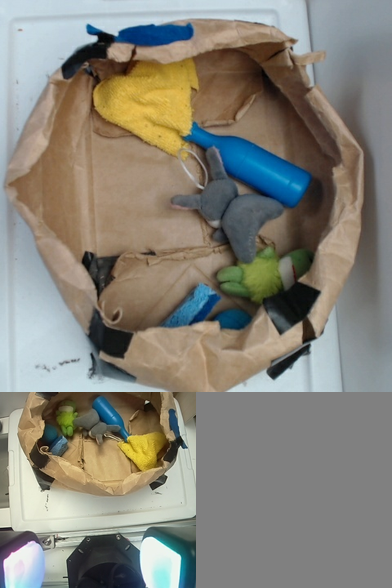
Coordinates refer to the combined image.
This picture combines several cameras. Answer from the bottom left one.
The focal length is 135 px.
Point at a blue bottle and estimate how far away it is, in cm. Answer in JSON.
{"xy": [109, 415], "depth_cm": 26.7}
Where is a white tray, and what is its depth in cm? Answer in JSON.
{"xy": [105, 511], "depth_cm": 27.9}
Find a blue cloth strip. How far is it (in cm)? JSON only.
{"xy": [173, 421], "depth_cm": 18.6}
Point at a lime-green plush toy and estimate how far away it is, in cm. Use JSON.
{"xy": [66, 418], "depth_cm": 26.6}
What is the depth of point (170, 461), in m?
0.166
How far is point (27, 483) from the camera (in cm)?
29.2
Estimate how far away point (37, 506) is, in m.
0.286
